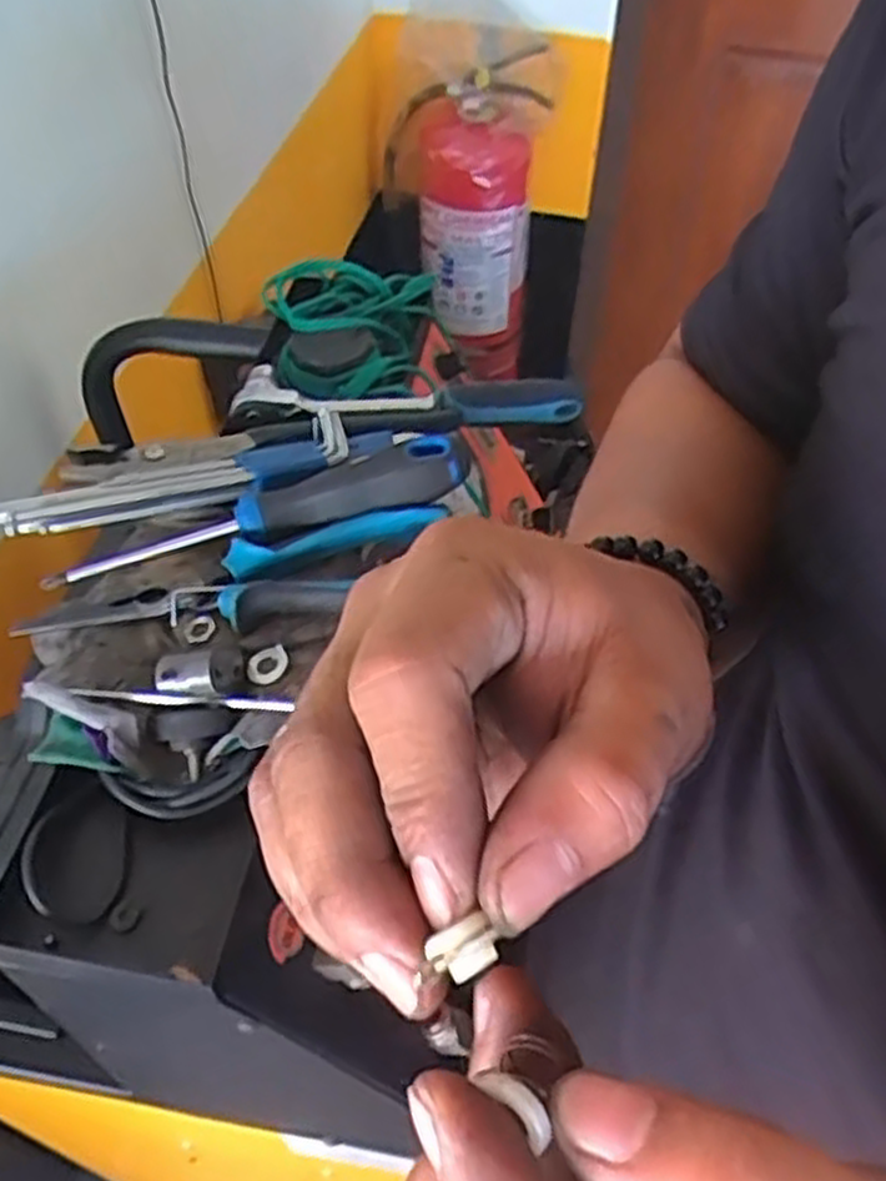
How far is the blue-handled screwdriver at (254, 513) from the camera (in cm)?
44.5
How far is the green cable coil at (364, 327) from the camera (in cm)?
56.1
